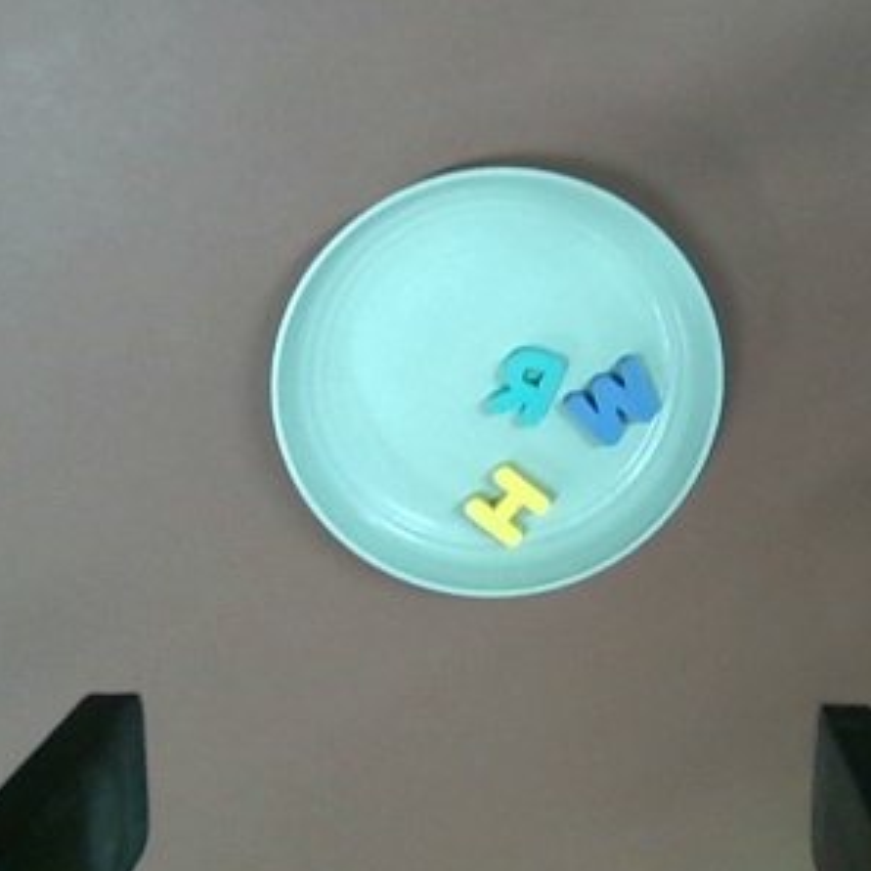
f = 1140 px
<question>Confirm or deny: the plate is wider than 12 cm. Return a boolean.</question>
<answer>true</answer>
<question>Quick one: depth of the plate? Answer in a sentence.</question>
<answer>The camera is 51.2 cm from the plate.</answer>
